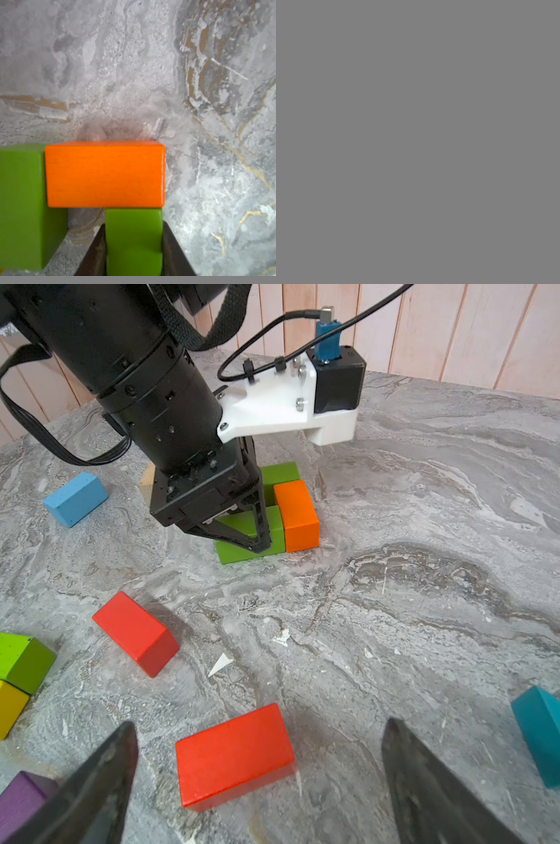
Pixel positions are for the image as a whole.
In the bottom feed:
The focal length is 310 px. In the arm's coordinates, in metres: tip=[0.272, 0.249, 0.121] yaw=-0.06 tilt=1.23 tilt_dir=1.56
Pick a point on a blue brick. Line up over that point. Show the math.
Blue brick: at (75, 504)
Spot straight below the gripper: (291, 802)
Gap right in the picture: about -0.224 m
Gap up in the picture: about 0.251 m
Picture right, in the arm's axes = (cos(yaw), sin(yaw)) = (cos(-0.06), sin(-0.06)) = (0.998, -0.060)
Picture up, in the arm's axes = (-sin(yaw), cos(yaw)) = (0.060, 0.998)
Move = gap right * picture right + gap up * picture up = -0.224 * (0.998, -0.060) + 0.251 * (0.060, 0.998) = (-0.208, 0.264) m
Goal = tip + move = (0.272, 0.249) + (-0.208, 0.264) = (0.064, 0.513) m
Length of the move = sqrt((-0.208)^2 + 0.264^2) = 0.336 m
Lined up to begin with (within 0.02 m)? 0.336 >= 0.02, so no
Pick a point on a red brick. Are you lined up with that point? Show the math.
Red brick: at (234, 755)
Spot straight below the gripper: (291, 802)
Gap right in the picture: about -0.027 m
Gap up in the picture: about 0.015 m
Picture right, in the arm's axes = (cos(yaw), sin(yaw)) = (cos(-0.06), sin(-0.06)) = (0.998, -0.060)
Picture up, in the arm's axes = (-sin(yaw), cos(yaw)) = (0.060, 0.998)
Move = gap right * picture right + gap up * picture up = -0.027 * (0.998, -0.060) + 0.015 * (0.060, 0.998) = (-0.026, 0.017) m
Goal = tip + move = (0.272, 0.249) + (-0.026, 0.017) = (0.246, 0.266) m
Length of the move = sqrt((-0.026)^2 + 0.017^2) = 0.031 m
Lined up (within 0.02 m)? 0.031 >= 0.02, so no
